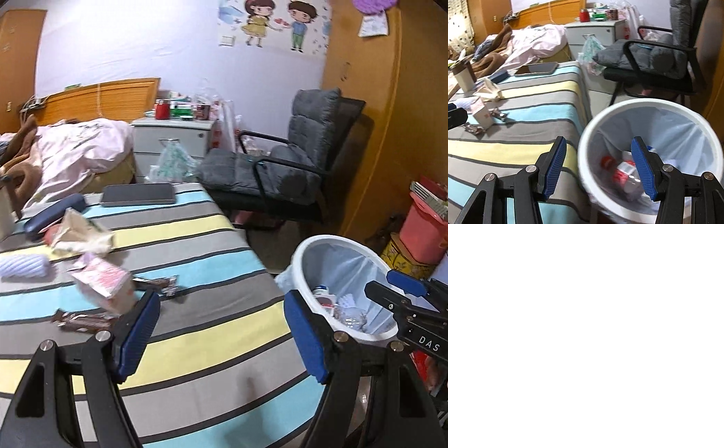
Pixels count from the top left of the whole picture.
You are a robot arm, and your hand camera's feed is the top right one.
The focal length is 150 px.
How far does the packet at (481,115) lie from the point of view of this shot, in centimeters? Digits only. 26.3
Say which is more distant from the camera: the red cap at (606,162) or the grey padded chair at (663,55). grey padded chair
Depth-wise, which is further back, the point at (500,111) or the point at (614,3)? point at (614,3)
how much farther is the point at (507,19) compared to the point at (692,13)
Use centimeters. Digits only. 128.3
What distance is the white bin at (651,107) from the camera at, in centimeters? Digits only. 28.7
